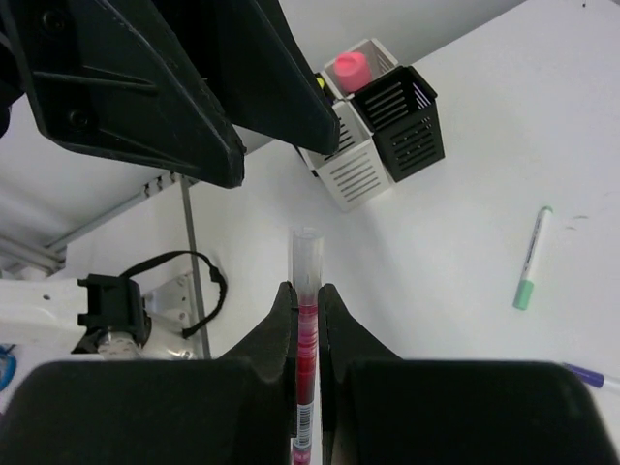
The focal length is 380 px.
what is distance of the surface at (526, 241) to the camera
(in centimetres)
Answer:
42.3 cm
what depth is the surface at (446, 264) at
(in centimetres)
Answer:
44.6 cm
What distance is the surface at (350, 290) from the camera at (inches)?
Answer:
18.8 in
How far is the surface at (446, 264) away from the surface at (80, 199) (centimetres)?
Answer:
68.6 cm
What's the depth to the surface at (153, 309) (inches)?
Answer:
22.4 in
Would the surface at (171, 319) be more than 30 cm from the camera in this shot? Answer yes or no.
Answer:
Yes
